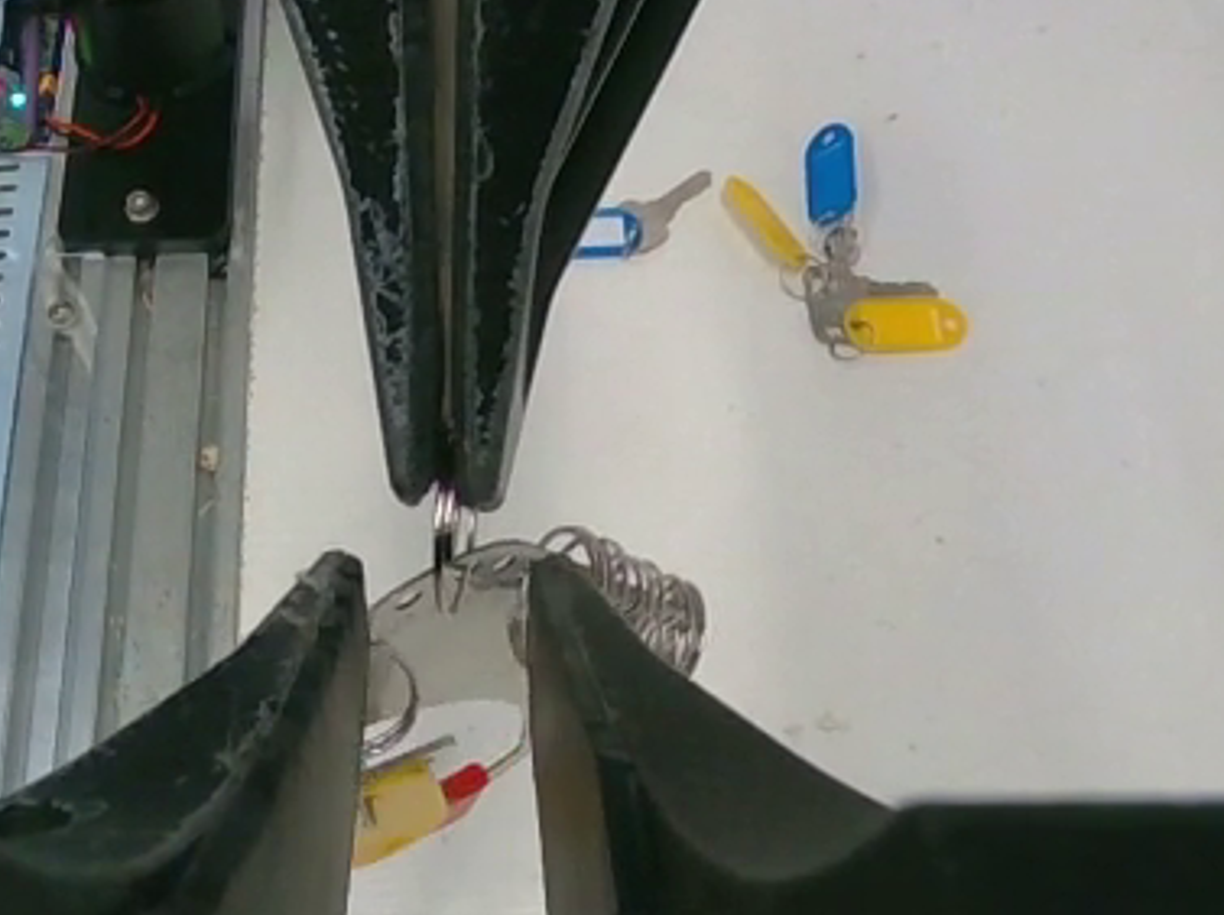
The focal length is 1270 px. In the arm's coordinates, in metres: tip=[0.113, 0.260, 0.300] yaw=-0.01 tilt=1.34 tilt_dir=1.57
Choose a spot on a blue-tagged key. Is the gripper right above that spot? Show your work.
Blue-tagged key: pixel (832, 154)
Going straight down, the gripper lands at: (469, 882)
Gap right in the image ≈ 0.148 m
Gap up in the image ≈ 0.280 m
Image right, in the arm's axes = (cos(yaw), sin(yaw)) = (cos(-0.01), sin(-0.01)) = (1.000, -0.010)
Image up, in the arm's axes = (-sin(yaw), cos(yaw)) = (0.010, 1.000)
Move = gap right * image right + gap up * image up = 0.148 * (1.000, -0.010) + 0.280 * (0.010, 1.000) = (0.151, 0.279) m
New position = tip + move = (0.113, 0.260) + (0.151, 0.279) = (0.264, 0.539) m
Length of the move = sqrt(0.151^2 + 0.279^2) = 0.317 m
Lined up (within 0.02 m)? 0.317 >= 0.02, so no
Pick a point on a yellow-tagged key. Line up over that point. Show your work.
Yellow-tagged key: pixel (884, 326)
Going straight down, the gripper lands at: (469, 882)
Gap right in the image ≈ 0.160 m
Gap up in the image ≈ 0.204 m
Image right, in the arm's axes = (cos(yaw), sin(yaw)) = (cos(-0.01), sin(-0.01)) = (1.000, -0.010)
Image up, in the arm's axes = (-sin(yaw), cos(yaw)) = (0.010, 1.000)
Move = gap right * image right + gap up * image up = 0.160 * (1.000, -0.010) + 0.204 * (0.010, 1.000) = (0.162, 0.202) m
New position = tip + move = (0.113, 0.260) + (0.162, 0.202) = (0.275, 0.462) m
Length of the move = sqrt(0.162^2 + 0.202^2) = 0.259 m
Lined up already (within 0.02 m)? 0.259 >= 0.02, so no
